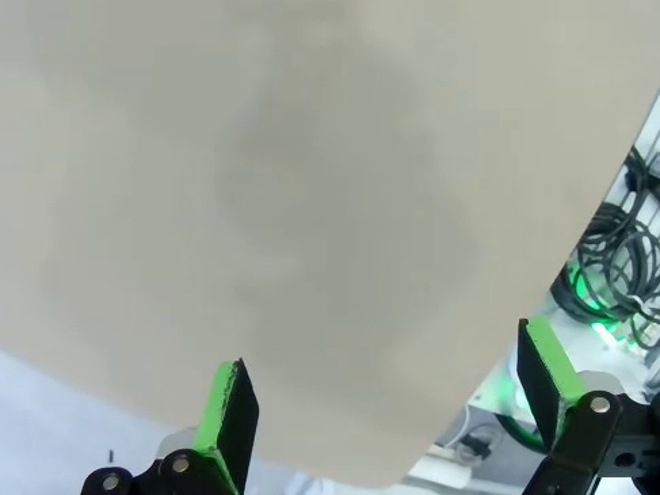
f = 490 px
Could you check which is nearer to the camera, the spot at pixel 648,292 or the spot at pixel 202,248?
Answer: The spot at pixel 202,248, by the look of it.
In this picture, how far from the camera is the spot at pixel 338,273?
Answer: Roughly 410 mm.
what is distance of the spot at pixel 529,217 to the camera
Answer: Approximately 397 mm.
